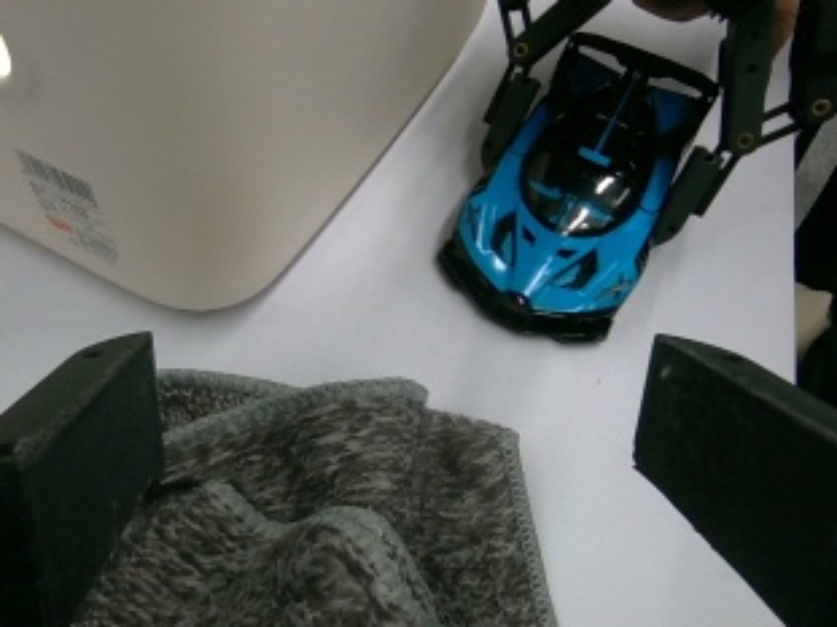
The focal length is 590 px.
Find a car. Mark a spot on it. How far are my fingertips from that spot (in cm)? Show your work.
Where the fingertips would meet: pixel (397, 362), depth: about 11.4 cm
Car: pixel (542, 254), depth: about 20.2 cm
Ahead = object depth - fingertip depth = 20.2 - 11.4 = 8.8 cm
Right of the fingertips: about 5.8 cm
Down from the fingertips: about -3.1 cm
Distance = sqrt(ahead^2 + right^2 + down^2) = sqrt(8.8^2 + 5.8^2 + (-3.1)^2) = 11.0 cm
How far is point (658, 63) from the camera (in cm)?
21.5
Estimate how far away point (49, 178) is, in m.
0.157
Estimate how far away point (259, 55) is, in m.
0.124
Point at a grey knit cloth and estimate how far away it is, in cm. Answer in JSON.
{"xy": [332, 526], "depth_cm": 12.4}
